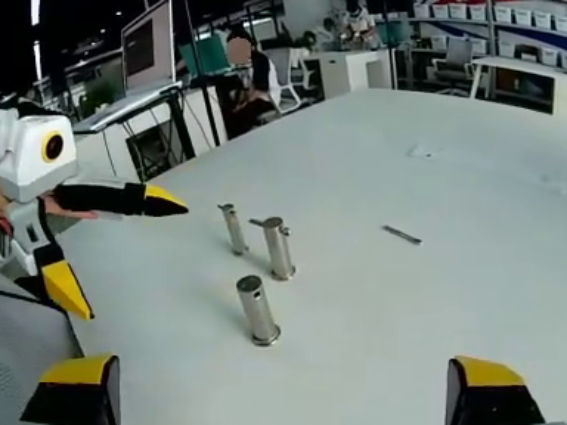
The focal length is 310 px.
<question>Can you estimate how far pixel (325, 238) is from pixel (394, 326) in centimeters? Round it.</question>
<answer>15</answer>
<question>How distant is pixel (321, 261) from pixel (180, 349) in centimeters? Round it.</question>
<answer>17</answer>
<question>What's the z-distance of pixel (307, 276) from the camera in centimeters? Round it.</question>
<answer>32</answer>
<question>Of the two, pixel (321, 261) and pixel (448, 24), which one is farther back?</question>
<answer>pixel (448, 24)</answer>
